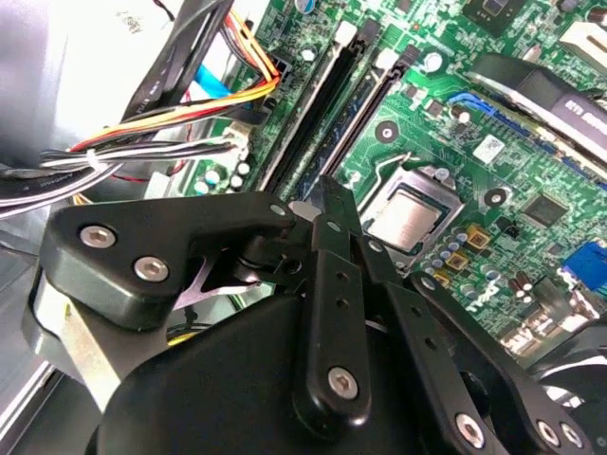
closer to camera (the spot at pixel (x=586, y=142) vs the spot at pixel (x=233, y=395)):
the spot at pixel (x=233, y=395)
3D dist the spot at pixel (x=295, y=113) to the spot at pixel (x=276, y=94):
0.013 m
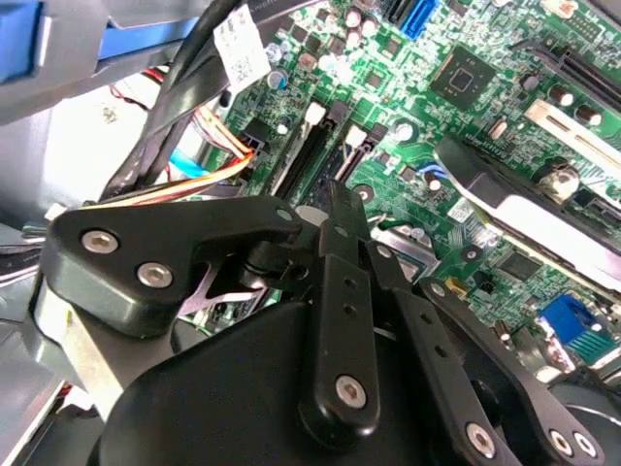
closer to camera (the spot at pixel (x=516, y=431) vs the spot at pixel (x=585, y=25)):
the spot at pixel (x=516, y=431)
3D dist the spot at pixel (x=283, y=400) to the spot at pixel (x=238, y=182):
0.130 m
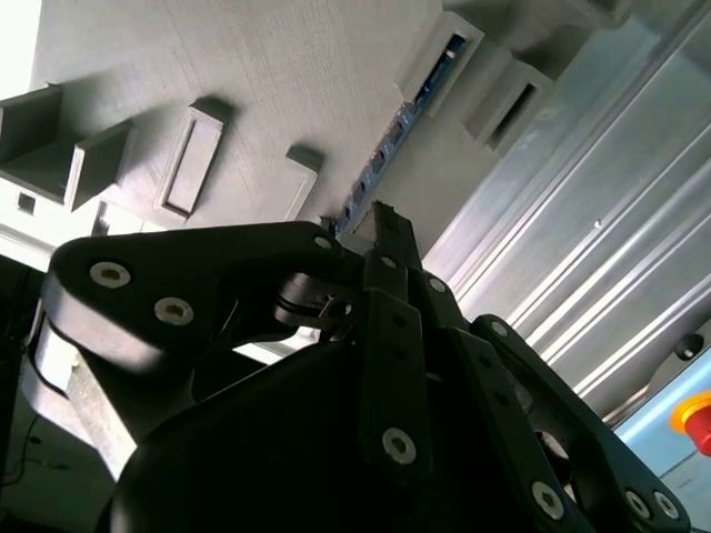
closer to camera (the spot at pixel (x=558, y=511) vs the spot at pixel (x=37, y=446)):
the spot at pixel (x=558, y=511)
3D dist the spot at pixel (x=520, y=263) to the spot at pixel (x=37, y=446):
1.896 m
